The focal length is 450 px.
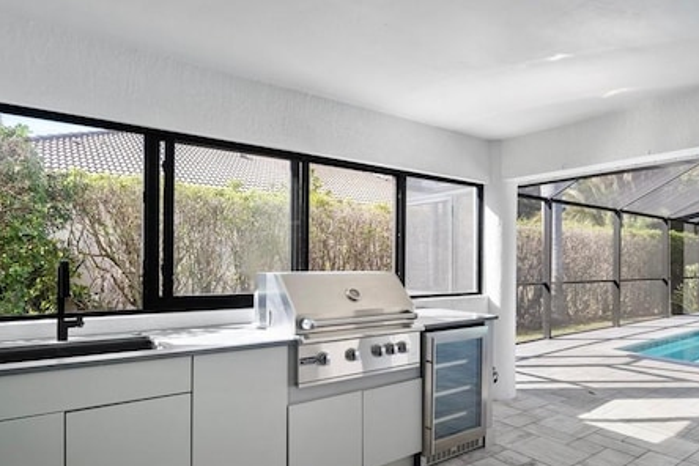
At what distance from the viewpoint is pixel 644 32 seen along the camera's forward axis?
8.24ft

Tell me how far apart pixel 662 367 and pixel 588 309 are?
133 inches

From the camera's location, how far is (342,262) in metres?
3.85

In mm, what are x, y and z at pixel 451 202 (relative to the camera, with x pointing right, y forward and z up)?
(1058, 4715, 304)

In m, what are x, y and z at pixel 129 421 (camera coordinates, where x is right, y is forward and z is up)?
(-0.95, 1.93, -0.82)

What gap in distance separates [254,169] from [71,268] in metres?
1.34

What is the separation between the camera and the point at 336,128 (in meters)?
3.66

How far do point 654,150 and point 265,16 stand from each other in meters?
3.02

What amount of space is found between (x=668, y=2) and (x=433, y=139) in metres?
2.21

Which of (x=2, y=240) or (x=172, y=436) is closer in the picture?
(x=172, y=436)

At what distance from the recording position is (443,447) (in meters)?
2.98

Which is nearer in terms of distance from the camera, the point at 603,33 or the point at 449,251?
the point at 603,33

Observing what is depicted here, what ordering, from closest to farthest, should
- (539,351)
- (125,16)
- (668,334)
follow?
(125,16), (539,351), (668,334)

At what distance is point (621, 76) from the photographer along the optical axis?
308 centimetres

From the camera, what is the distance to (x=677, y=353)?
6921mm

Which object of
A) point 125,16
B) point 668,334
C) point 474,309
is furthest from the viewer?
point 668,334

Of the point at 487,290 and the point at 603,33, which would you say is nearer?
the point at 603,33

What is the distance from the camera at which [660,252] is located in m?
10.5

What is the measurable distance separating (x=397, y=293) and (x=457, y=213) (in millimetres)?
2052

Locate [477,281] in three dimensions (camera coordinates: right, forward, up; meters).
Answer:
(1.34, 4.67, -0.51)

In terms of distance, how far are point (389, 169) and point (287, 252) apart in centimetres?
127

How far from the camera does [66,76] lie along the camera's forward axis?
104 inches

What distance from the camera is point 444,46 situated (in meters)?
2.74
